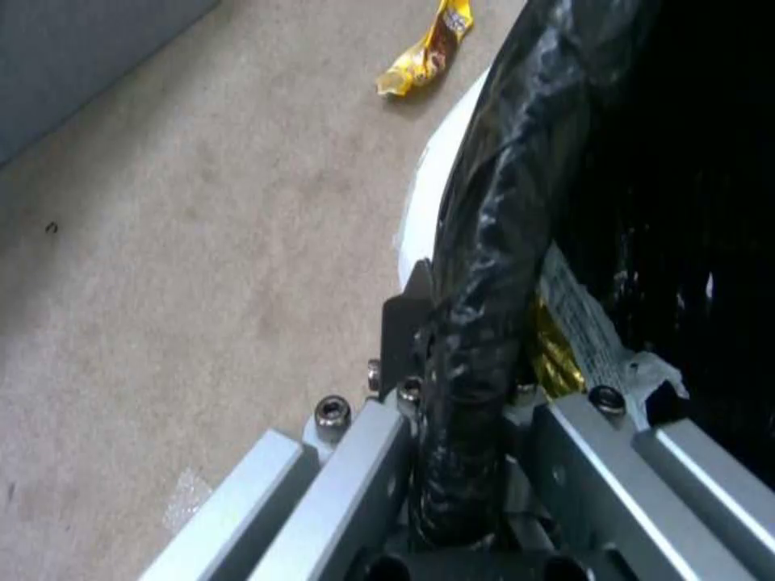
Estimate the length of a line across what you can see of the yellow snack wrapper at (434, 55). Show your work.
Actual span ≈ 5.2 cm
Opposite edges: (418, 42), (446, 65)
Span in the image = √((446 - 418)² + (65 - 42)²) = 36 px
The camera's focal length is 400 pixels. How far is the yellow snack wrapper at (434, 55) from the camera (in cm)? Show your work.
Distance = focal length × actual span / span in the image = 400 × 5.2 / 36 = 57.8 cm
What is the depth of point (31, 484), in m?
0.434
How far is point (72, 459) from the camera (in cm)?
44.0
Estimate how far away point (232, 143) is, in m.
0.573
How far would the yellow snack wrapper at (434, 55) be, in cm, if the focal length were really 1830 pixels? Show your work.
Distance = focal length × actual span / span in the image = 1830 × 5.2 / 36 = 264.3 cm
